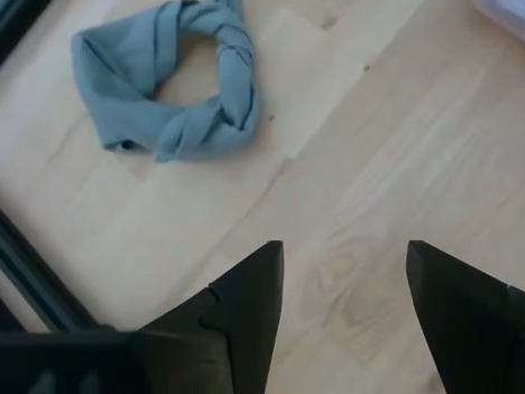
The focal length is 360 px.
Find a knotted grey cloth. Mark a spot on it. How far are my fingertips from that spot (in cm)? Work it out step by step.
Where the fingertips would meet: pixel (348, 260), depth: about 11.0 cm
Knotted grey cloth: pixel (126, 49), depth: about 29.4 cm
Ahead = object depth - fingertip depth = 29.4 - 11.0 = 18.4 cm
Right of the fingertips: about -16.6 cm
Down from the fingertips: about -14.1 cm
Total distance = sqrt(ahead^2 + right^2 + down^2) = sqrt(18.4^2 + (-16.6)^2 + (-14.1)^2) = 28.5 cm
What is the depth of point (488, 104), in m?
0.259
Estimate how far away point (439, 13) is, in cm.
27.4
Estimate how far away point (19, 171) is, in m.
0.336
